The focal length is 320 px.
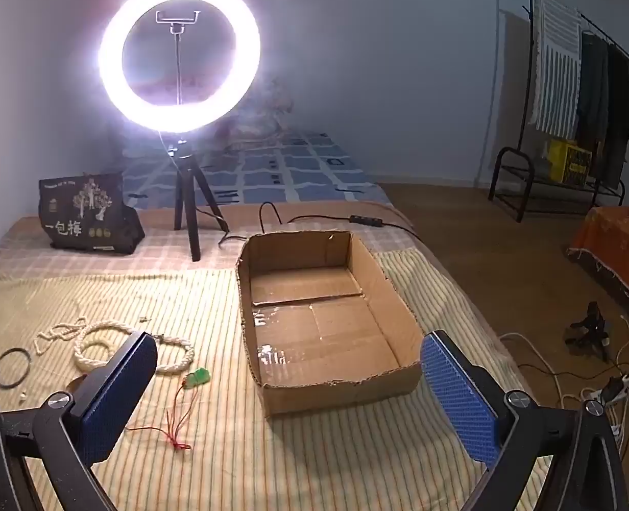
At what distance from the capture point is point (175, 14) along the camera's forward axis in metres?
0.335

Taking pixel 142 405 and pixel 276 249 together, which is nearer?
pixel 142 405

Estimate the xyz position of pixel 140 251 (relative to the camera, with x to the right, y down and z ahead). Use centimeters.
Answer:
(-31.8, -0.4, 51.5)

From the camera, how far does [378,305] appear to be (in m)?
0.401

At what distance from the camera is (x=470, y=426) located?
0.235 feet

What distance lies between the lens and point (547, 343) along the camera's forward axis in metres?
0.786

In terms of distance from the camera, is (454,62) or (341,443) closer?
(341,443)

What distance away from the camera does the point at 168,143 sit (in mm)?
470

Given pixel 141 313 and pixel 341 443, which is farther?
pixel 141 313

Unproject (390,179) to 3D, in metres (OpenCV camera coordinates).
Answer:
(0.493, -0.477, 1.933)

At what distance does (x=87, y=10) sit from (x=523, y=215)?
2.339 m

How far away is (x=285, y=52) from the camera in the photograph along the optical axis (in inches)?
56.18

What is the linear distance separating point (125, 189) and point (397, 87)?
61.03 inches

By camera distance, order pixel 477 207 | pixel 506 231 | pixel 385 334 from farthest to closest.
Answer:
pixel 477 207, pixel 506 231, pixel 385 334

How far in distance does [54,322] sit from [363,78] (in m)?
1.780

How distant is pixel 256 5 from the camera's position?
1246 millimetres

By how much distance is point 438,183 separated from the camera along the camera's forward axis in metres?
1.980

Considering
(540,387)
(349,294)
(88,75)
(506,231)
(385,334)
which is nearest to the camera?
(385,334)

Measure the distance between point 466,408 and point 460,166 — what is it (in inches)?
86.41

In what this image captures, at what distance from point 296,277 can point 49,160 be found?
2.834ft

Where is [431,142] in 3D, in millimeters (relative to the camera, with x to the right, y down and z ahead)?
(760, -711, 1831)

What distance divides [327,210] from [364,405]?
1.581ft

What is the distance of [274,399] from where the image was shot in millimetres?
250
